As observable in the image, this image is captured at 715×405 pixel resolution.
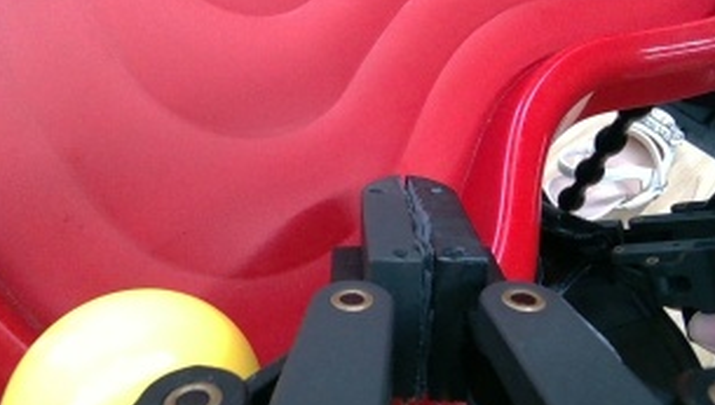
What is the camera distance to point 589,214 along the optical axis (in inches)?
17.69

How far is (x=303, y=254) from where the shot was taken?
0.466ft

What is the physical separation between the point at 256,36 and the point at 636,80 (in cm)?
12.1

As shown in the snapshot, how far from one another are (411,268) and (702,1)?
0.642 ft

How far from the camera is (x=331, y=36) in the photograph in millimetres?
153

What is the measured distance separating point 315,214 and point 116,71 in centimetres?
6.4

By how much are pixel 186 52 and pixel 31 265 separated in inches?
2.58

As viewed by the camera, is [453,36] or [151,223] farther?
[453,36]

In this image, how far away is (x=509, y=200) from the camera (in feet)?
0.422

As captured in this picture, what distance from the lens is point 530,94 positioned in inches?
5.77

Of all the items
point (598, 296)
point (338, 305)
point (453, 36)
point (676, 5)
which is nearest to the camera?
point (338, 305)

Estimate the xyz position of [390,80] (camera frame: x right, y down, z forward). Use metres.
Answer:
(0.010, -0.038, 0.159)

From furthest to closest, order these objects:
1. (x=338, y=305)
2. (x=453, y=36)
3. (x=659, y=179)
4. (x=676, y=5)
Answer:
1. (x=659, y=179)
2. (x=676, y=5)
3. (x=453, y=36)
4. (x=338, y=305)

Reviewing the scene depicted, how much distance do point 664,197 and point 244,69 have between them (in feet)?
1.682

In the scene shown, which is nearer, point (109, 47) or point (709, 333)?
point (109, 47)

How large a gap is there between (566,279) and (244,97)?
193 millimetres

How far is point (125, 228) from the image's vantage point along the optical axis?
0.127 m

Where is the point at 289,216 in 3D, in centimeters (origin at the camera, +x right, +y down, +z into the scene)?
(-1.9, 0.4, 14.4)

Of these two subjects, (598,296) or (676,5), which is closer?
(676,5)

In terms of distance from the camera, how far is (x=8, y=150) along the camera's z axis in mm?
115

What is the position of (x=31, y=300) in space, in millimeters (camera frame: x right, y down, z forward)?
(-72, 22, 111)

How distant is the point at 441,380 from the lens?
0.285ft

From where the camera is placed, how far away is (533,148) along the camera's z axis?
139 millimetres
